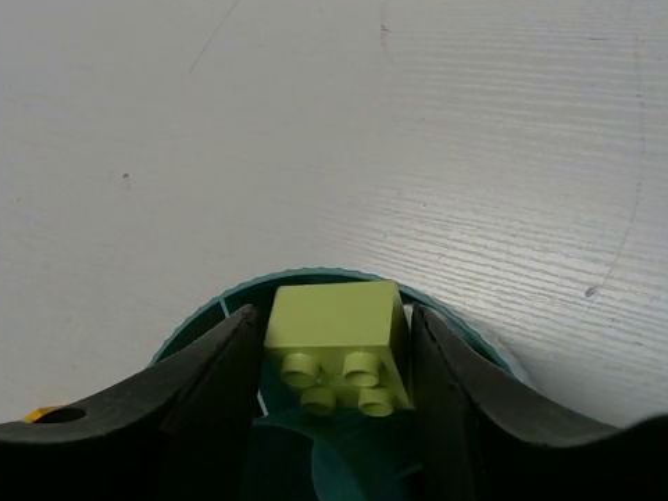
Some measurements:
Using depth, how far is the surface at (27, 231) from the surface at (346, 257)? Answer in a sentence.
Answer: Measured point to point, the surface at (27, 231) and the surface at (346, 257) are 22 centimeters apart.
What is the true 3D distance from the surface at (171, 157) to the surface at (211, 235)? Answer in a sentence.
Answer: As the crow flies, the surface at (171, 157) to the surface at (211, 235) is 6 centimeters.
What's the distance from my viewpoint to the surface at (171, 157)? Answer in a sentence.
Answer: Looking through the camera, the surface at (171, 157) is about 32 centimeters away.
